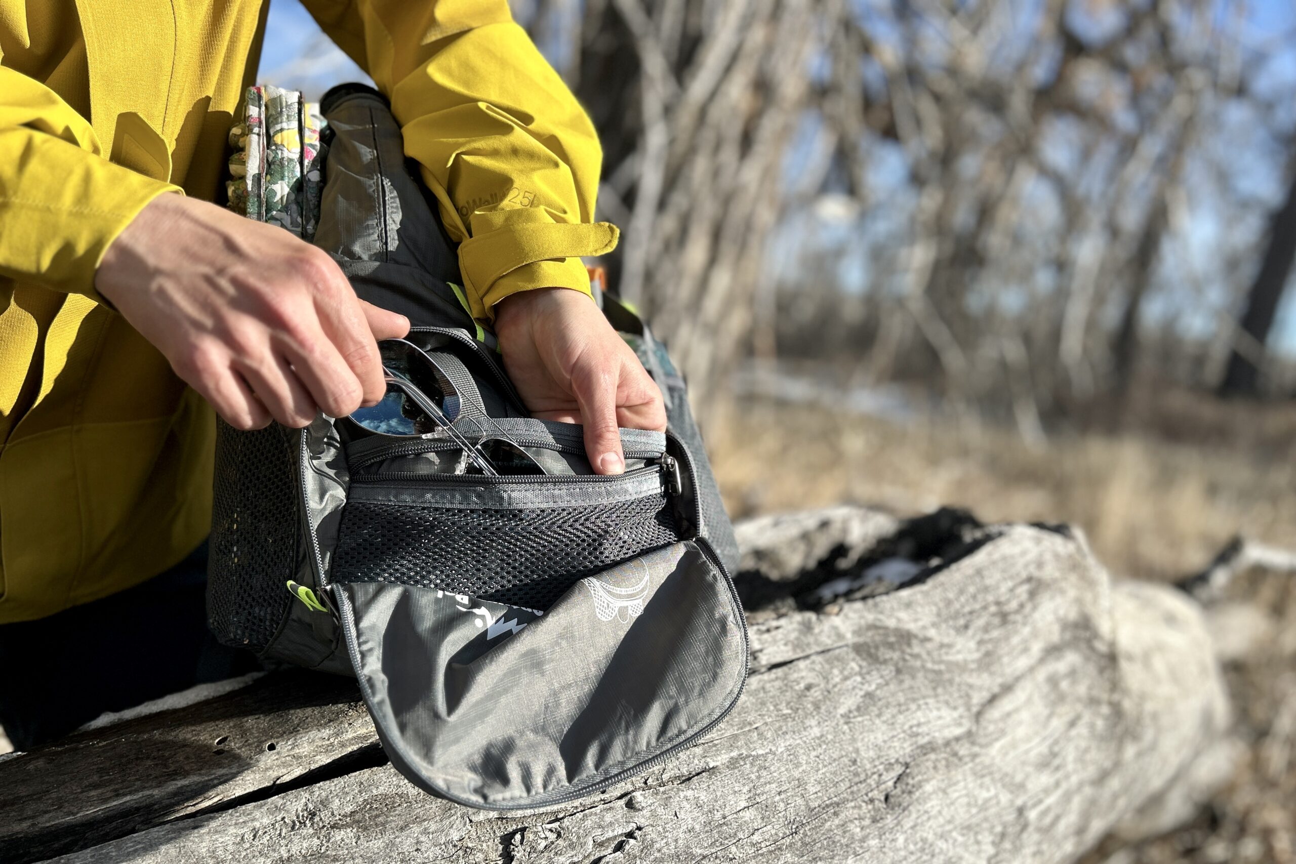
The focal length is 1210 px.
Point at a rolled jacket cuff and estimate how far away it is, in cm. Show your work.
Pixel: (529, 260)
Opposite edges: (463, 277), (618, 235)
Size in the image = sqrt((618 - 463)^2 + (277 - 235)^2) = 161 px
Actual size: about 9.7 cm
Distance from the camera = focal length * actual size / size in the image = 1210 * 9.7 / 161 = 72.9 cm
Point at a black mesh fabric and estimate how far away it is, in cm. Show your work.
Pixel: (496, 547)
Opposite edges: (333, 560), (676, 539)
Size in the image = sqrt((676 - 333)^2 + (560 - 539)^2) = 344 px
Actual size: about 18.7 cm
Distance from the camera = focal length * actual size / size in the image = 1210 * 18.7 / 344 = 65.8 cm
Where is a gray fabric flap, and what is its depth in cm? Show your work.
Pixel: (547, 677)
Opposite edges: (368, 701), (745, 651)
Size in the image = sqrt((745 - 368)^2 + (701 - 651)^2) = 380 px
Actual size: about 19.9 cm
Distance from the camera = focal length * actual size / size in the image = 1210 * 19.9 / 380 = 63.4 cm
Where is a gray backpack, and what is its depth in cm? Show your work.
Pixel: (477, 557)
Opposite edges: (254, 142), (617, 780)
Size in the image = sqrt((617 - 254)^2 + (780 - 142)^2) = 734 px
Actual size: about 40.0 cm
Distance from the camera = focal length * actual size / size in the image = 1210 * 40.0 / 734 = 65.9 cm
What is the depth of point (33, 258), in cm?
58.2
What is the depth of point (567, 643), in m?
0.645
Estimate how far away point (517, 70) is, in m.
0.784
